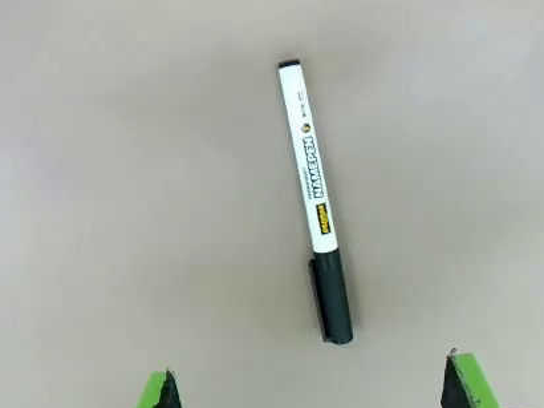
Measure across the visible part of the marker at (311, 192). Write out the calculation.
True size ~ 13.6 cm
Opposite edges: (288, 62), (340, 344)
Size in pixels = sqrt((340 - 288)**2 + (344 - 62)**2) = 287 px
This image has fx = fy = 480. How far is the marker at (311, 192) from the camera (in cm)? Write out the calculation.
Depth = focal length * true size / size in pixels = 480 * 13.6 / 287 = 22.7 cm
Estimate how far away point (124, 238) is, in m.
0.236
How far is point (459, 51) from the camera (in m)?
0.197
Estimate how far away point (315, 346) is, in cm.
24.7
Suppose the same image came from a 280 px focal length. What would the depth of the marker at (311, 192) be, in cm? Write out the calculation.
Depth = focal length * true size / size in pixels = 280 * 13.6 / 287 = 13.3 cm
